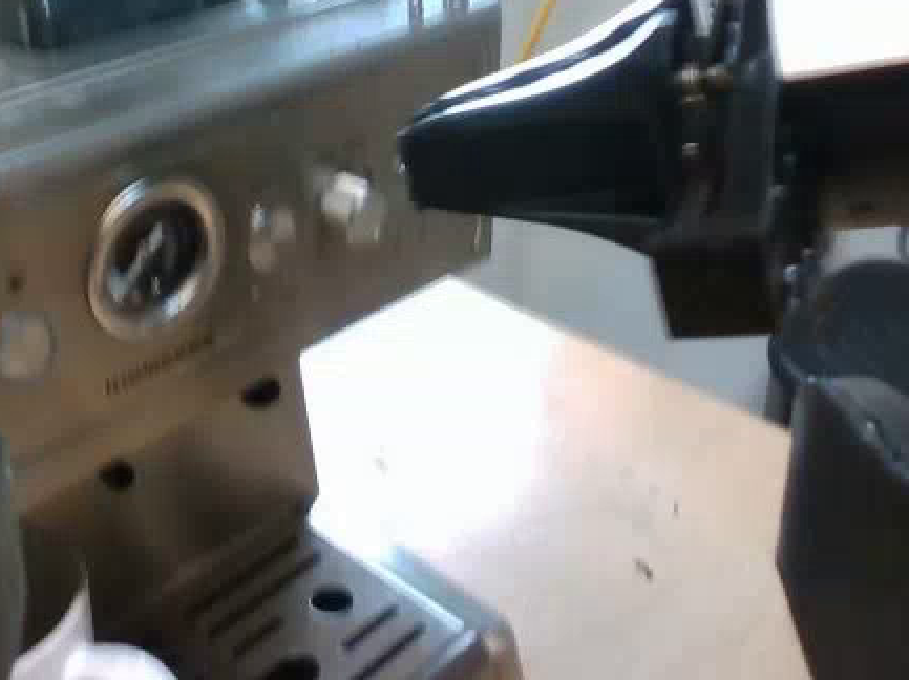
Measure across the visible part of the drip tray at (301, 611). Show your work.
True span ~ 13.0 cm
Opposite edges: (166, 602), (469, 602)
Span in pixels = 469 - 166 = 303 px
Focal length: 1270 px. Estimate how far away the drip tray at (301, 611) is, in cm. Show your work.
Distance from the camera = focal length * true span / span in pixels = 1270 * 13.0 / 303 = 54.5 cm
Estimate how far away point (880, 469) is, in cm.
10.1
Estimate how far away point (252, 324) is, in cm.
38.8
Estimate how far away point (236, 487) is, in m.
0.572
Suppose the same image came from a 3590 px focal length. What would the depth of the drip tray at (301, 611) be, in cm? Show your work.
Distance from the camera = focal length * true span / span in pixels = 3590 * 13.0 / 303 = 154.0 cm
